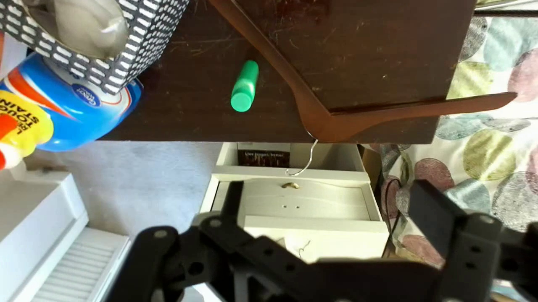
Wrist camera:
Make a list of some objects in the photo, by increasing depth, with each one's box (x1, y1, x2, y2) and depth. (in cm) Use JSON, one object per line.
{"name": "green plastic bottle", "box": [231, 60, 259, 112], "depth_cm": 32.5}
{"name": "brown wooden hanger", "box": [209, 0, 517, 143], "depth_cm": 45.0}
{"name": "cream wooden cabinet", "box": [0, 163, 131, 302], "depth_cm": 149.4}

